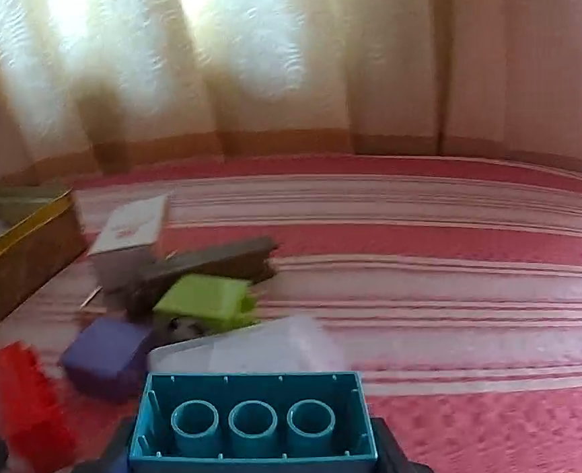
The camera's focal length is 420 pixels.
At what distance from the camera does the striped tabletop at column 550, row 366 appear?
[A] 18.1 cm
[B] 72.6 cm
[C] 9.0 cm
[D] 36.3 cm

[A] 18.1 cm

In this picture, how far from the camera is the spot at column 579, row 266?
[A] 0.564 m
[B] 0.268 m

[B] 0.268 m

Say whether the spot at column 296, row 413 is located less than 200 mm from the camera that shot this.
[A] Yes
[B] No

[A] Yes

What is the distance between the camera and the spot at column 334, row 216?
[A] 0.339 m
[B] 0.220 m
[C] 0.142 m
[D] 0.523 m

[A] 0.339 m

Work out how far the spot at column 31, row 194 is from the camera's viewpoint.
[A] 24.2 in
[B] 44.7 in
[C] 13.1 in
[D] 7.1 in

[C] 13.1 in

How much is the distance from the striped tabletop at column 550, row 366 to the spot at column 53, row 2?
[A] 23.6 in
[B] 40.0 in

[A] 23.6 in

